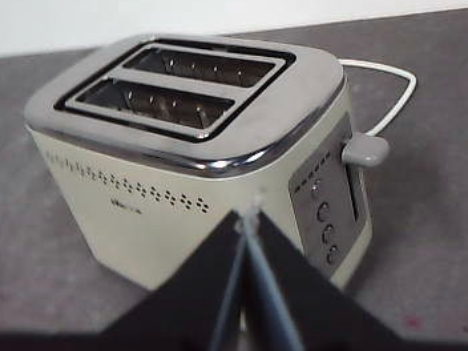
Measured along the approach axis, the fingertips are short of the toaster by 22.1 centimetres.
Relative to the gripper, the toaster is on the left.
